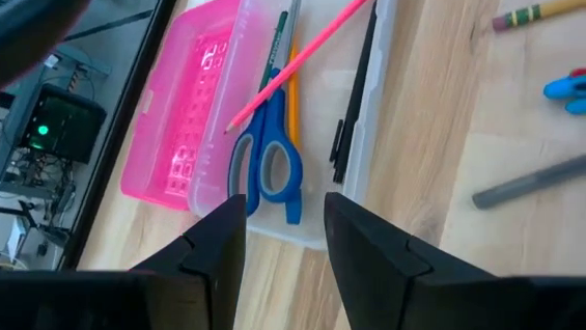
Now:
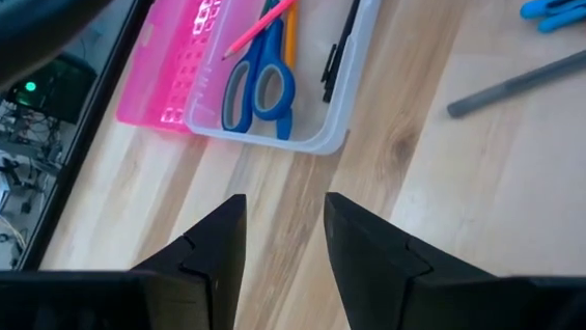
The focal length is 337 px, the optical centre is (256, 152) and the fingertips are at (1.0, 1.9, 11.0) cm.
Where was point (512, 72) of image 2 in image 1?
[542, 157]
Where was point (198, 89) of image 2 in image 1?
[201, 167]
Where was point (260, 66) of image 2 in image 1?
[264, 143]
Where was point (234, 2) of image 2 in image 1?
[233, 73]
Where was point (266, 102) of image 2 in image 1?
[272, 182]
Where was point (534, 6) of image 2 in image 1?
[559, 87]
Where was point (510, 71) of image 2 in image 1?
[539, 156]
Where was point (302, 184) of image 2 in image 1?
[317, 275]
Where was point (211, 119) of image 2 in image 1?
[216, 195]
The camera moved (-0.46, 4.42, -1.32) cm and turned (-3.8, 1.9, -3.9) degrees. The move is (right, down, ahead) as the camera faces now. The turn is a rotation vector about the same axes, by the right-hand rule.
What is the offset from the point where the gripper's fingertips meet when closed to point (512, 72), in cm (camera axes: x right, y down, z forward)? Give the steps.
Match in image 1: (542, 157)
Lens distortion: small
Corrected for the turn = (542, 157) rotated by (3.8, -1.9, 3.9) degrees = (523, 153)
Parallax in y = 153 - 72 = 81 px
Pixels from centre = 153 - 152 = 1 px
Depth = (focal length × move down - pixels from centre × move ahead) / parallax = (337 × 4.42 - 1 × (-1.32)) / 81 = (1489.54 - (-1.32)) / 81 = 1490.86 / 81 = 18.4 cm
Right of the camera ≈ 14.2 cm
Down from the camera ≈ -4.4 cm
Offset = (right, down, depth) - fingertips = (14.2, -4.4, 18.4) - (1.0, 1.9, 11.0) = (13.2, -6.3, 7.4) cm
Between the fingers? no
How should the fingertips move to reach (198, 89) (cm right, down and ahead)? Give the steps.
Match in image 1: (201, 167)
Lens distortion: small
Corrected for the turn = (201, 167) rotated by (3.8, -1.9, 3.9) degrees = (189, 140)
Parallax in y = 140 - 89 = 51 px
Pixels from centre = 140 - 152 = -12 px
Depth = (focal length × move down - pixels from centre × move ahead) / parallax = (337 × 4.42 - (-12) × (-1.32)) / 51 = (1489.54 - 15.84) / 51 = 1473.7 / 51 = 28.9 cm
Right of the camera = (x - centre x) × depth / focal length = (198 - 256) × 28.9 / 337 = -5.0 cm
Down from the camera = (y - centre y) × depth / focal length = (89 - 152) × 28.9 / 337 = -5.4 cm
Offset = (right, down, depth) - fingertips = (-5.0, -5.4, 28.9) - (1.0, 1.9, 11.0) = (-6.0, -7.3, 17.9) cm
Between the fingers? no
